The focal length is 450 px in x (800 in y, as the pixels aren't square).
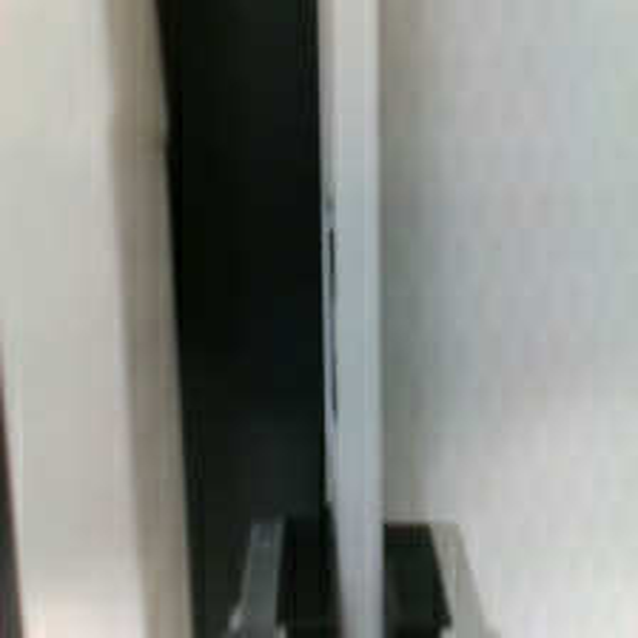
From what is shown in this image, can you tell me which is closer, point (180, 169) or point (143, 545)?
point (143, 545)

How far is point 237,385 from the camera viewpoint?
0.369 ft

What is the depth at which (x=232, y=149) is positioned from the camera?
0.343 feet

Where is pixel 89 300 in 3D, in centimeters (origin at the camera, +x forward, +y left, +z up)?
(7.5, 3.9, 0.1)

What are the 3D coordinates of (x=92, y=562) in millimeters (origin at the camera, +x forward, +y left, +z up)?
(78, 40, -24)

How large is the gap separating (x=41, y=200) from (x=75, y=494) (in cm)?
2.8

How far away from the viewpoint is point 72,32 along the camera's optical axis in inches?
2.85

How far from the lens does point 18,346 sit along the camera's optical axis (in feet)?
0.24

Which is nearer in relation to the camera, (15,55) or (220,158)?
(15,55)

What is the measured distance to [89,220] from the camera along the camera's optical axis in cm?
7.4

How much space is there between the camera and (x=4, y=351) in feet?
0.24

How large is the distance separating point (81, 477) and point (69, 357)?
0.038 feet

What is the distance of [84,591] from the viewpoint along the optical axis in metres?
0.08

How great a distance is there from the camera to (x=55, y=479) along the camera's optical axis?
0.08 metres

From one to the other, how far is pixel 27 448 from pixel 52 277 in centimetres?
1.7

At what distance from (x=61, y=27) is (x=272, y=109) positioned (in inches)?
1.75

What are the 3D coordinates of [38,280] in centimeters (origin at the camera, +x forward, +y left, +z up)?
(7.4, 4.7, 0.3)

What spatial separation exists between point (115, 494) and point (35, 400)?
0.02 meters

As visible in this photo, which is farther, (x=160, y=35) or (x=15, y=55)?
(x=160, y=35)

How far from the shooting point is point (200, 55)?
0.332 ft

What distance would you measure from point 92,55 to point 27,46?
10mm
